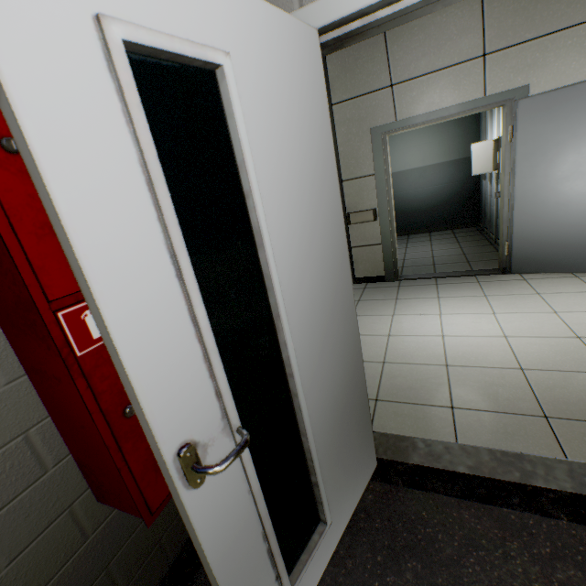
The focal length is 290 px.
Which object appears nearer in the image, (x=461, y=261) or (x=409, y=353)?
(x=409, y=353)

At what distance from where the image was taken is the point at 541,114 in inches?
126

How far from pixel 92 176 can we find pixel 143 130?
141mm

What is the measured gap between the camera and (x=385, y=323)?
331 centimetres

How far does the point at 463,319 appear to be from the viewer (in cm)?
307

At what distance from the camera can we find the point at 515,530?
1.28m

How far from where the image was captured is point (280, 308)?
94cm

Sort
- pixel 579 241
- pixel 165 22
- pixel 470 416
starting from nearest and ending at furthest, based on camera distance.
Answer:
pixel 165 22
pixel 470 416
pixel 579 241

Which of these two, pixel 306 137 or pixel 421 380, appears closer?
pixel 306 137

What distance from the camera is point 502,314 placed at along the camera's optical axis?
9.87 feet

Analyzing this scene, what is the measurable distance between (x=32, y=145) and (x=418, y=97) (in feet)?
14.3

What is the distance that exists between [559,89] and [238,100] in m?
4.06

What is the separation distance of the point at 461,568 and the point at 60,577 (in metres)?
1.50

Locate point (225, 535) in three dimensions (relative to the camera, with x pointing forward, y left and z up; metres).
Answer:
(0.82, 0.19, -0.68)

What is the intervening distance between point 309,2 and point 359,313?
304 cm

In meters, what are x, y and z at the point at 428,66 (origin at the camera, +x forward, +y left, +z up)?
(3.51, -1.62, 2.72)

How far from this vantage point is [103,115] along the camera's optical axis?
55cm

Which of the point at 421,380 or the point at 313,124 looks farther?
the point at 421,380

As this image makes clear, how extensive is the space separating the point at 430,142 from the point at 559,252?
4493 millimetres

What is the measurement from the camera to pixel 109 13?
54 centimetres

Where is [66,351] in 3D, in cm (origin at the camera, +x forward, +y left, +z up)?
(80, 62, -16)

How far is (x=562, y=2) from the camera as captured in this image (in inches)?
116

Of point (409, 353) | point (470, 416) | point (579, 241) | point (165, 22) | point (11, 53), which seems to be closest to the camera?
point (11, 53)
